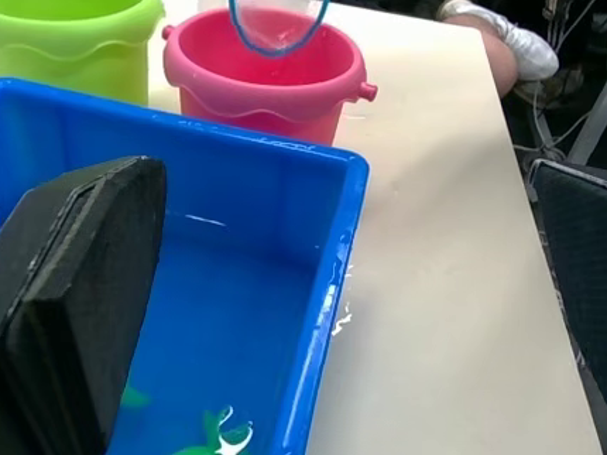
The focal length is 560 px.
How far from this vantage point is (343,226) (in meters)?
0.22

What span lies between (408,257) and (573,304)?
24.1 centimetres

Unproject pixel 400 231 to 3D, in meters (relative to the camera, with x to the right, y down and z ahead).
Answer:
(0.059, 0.002, 0.340)

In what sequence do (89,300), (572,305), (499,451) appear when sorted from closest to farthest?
(89,300)
(572,305)
(499,451)

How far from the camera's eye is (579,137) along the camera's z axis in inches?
51.38

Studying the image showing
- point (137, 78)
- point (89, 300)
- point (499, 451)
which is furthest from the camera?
point (137, 78)

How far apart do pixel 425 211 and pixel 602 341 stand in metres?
0.29

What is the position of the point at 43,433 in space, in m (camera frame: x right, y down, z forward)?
(-0.029, 0.023, 0.062)

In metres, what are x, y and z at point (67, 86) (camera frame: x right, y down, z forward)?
(-0.135, -0.080, 0.315)

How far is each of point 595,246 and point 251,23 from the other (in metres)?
0.28

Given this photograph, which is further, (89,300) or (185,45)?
(185,45)

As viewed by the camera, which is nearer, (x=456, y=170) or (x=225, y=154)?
(x=225, y=154)

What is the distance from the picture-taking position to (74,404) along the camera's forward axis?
65mm

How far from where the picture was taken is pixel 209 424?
217mm

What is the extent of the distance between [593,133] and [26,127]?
1.31 metres

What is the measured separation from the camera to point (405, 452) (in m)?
0.24

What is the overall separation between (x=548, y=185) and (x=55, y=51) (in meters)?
0.29

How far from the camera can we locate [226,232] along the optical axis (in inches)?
11.34

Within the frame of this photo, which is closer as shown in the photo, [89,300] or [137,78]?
[89,300]

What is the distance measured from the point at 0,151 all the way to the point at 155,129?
8.2 cm

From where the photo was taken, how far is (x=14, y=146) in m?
0.28

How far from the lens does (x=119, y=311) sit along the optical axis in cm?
7.3

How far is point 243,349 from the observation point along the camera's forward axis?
0.25 metres
